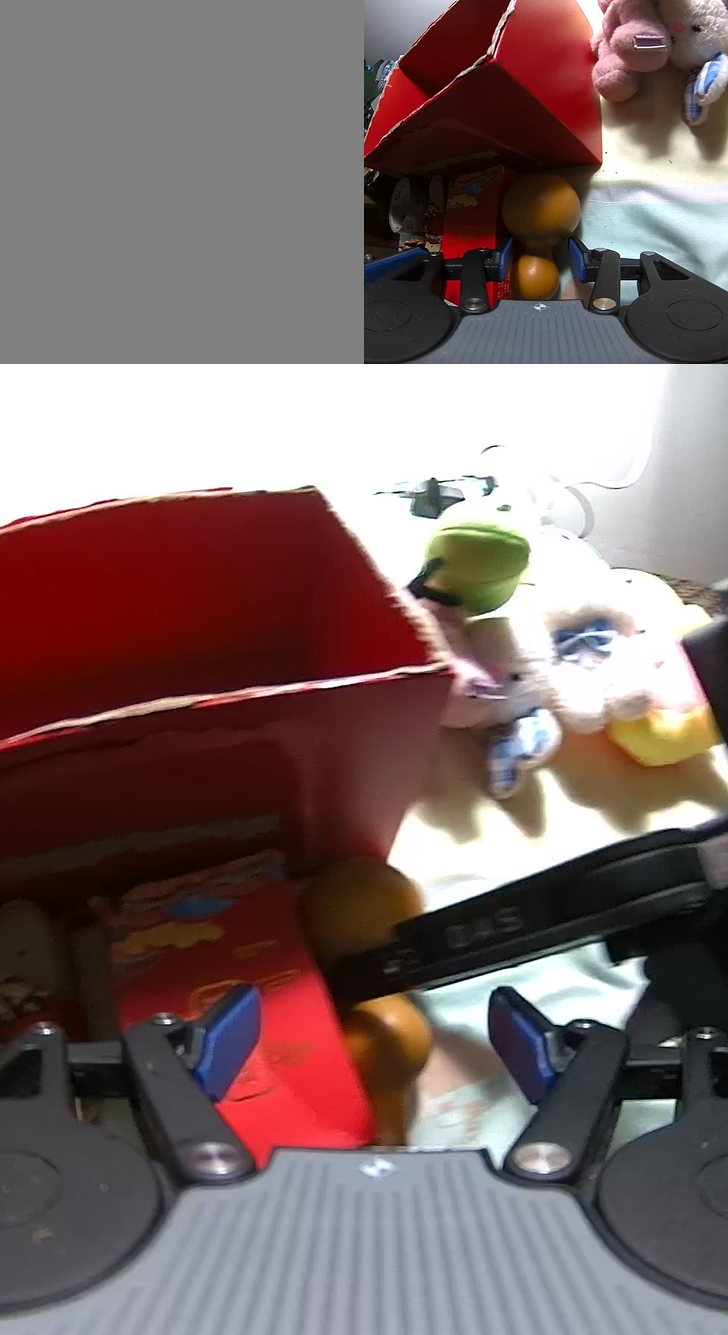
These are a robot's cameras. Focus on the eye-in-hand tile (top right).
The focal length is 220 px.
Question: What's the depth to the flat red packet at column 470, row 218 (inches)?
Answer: Its depth is about 7.5 in.

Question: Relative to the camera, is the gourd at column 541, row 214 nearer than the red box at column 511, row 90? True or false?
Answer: false

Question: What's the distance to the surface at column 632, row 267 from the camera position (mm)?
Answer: Estimated at 86 mm.

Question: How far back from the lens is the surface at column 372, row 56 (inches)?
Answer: 25.4 in, roughly.

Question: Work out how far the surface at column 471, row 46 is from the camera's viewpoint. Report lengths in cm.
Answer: 27.0 cm.

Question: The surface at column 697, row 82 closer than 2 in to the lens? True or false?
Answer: false

